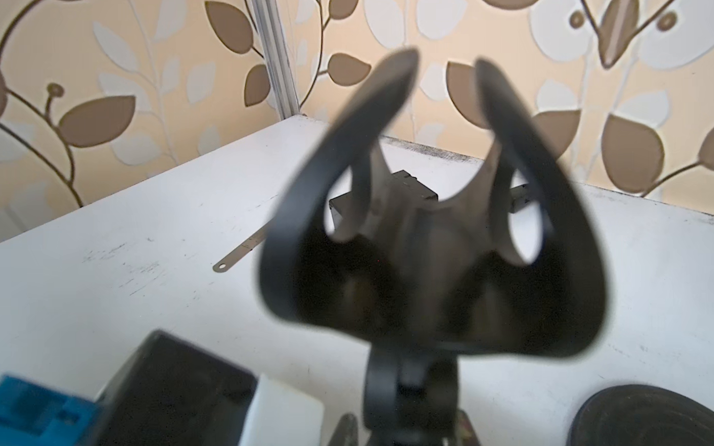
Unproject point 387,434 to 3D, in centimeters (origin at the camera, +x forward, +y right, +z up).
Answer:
(6.5, 0.6, -3.8)

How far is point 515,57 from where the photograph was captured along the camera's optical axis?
440 millimetres

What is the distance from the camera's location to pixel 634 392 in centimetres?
19.9

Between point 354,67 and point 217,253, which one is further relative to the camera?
point 354,67

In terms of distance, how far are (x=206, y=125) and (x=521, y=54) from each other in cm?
56.0

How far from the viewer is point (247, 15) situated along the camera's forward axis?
694 millimetres

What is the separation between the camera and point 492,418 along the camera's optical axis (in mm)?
221

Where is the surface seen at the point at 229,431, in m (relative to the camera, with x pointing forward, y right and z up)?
(0.092, -0.033, -0.051)

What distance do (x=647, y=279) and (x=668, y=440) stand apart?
0.553ft

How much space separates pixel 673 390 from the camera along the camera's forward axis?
19.9 centimetres

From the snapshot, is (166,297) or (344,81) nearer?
(166,297)

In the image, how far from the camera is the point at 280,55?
716 mm

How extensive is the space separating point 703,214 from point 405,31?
17.61 inches

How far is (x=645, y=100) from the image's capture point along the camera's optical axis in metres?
0.376

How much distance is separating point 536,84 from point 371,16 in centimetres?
27.0

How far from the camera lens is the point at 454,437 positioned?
0.065 m

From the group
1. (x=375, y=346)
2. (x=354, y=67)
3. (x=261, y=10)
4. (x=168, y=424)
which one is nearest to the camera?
(x=375, y=346)

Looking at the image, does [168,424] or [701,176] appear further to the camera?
[701,176]

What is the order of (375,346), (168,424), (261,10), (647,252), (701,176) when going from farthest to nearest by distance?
(261,10) → (701,176) → (647,252) → (168,424) → (375,346)

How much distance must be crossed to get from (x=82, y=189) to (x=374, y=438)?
26.52 inches

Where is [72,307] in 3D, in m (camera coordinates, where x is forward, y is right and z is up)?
(0.381, -0.285, -0.081)

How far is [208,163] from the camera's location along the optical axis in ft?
2.108

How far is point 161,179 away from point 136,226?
5.44 inches
